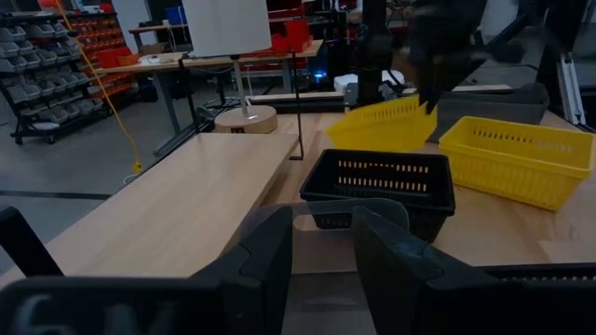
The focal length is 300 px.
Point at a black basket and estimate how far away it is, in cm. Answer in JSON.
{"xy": [406, 178], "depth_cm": 39.5}
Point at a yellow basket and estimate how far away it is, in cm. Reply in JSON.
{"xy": [522, 162], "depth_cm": 34.8}
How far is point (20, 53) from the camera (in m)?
3.23
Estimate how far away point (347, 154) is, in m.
0.41
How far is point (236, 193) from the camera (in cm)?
36.9
